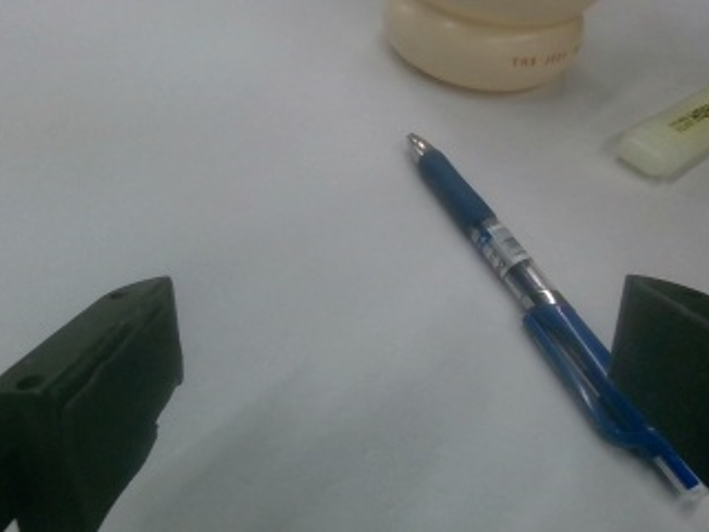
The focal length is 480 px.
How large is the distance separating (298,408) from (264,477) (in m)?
0.019

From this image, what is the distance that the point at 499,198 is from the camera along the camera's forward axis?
19.0 centimetres

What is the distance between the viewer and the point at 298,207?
17.7cm

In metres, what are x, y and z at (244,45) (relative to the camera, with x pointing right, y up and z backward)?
(-0.057, 0.114, -0.246)

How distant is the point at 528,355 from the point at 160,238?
125 mm

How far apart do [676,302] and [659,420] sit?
0.82 inches

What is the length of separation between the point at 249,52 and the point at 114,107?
0.075 meters

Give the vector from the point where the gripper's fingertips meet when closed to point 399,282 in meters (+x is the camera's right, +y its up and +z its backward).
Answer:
(0.007, 0.002, -0.045)

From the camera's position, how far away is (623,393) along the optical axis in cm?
9.1

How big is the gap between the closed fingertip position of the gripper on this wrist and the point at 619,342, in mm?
48

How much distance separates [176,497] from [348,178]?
4.90 inches

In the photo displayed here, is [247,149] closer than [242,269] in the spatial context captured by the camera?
No

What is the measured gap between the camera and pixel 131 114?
202 millimetres

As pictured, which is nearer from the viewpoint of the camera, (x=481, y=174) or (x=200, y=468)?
(x=200, y=468)

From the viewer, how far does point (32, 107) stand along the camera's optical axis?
0.199 metres

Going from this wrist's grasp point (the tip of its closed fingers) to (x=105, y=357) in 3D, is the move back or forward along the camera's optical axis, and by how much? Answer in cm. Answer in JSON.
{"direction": "back", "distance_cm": 4.7}

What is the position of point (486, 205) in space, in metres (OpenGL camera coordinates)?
(0.047, 0.022, -0.173)

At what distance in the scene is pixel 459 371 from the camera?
140 mm

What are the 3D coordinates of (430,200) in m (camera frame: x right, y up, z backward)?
(0.029, 0.025, -0.185)

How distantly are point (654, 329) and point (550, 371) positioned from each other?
0.064 m

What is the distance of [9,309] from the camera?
5.49 inches

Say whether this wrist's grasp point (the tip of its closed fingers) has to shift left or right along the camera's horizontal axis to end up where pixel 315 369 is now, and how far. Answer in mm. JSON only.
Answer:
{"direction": "left", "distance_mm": 19}

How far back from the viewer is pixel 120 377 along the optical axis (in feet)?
0.227

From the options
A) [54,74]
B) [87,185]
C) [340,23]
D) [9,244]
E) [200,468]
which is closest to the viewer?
[200,468]

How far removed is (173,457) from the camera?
0.386 feet

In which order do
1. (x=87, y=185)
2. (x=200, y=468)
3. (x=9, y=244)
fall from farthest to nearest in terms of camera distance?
(x=87, y=185) > (x=9, y=244) > (x=200, y=468)

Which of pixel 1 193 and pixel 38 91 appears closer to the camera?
pixel 1 193
